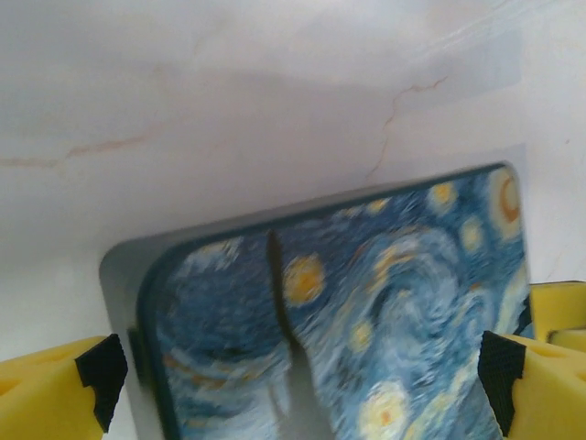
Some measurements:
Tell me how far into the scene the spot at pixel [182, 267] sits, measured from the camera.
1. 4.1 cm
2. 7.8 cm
2

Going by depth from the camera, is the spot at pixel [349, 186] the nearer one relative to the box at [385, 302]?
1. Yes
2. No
2

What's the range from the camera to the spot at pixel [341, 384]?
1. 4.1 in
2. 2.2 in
1

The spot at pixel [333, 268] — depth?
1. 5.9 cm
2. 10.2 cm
2

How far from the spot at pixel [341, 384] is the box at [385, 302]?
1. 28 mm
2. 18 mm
1

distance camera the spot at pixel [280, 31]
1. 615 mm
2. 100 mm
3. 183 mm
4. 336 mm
3

